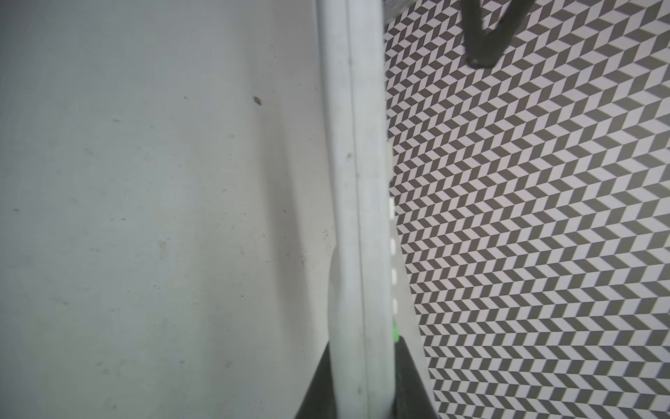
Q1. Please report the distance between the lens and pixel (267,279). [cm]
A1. 26.4 cm

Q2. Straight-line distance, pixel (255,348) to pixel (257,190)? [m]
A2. 0.165 m

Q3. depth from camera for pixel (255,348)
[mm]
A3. 233 mm

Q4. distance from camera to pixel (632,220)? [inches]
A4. 15.9 in

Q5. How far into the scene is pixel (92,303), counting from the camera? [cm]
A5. 15.3 cm

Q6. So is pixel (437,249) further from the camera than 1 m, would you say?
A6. no

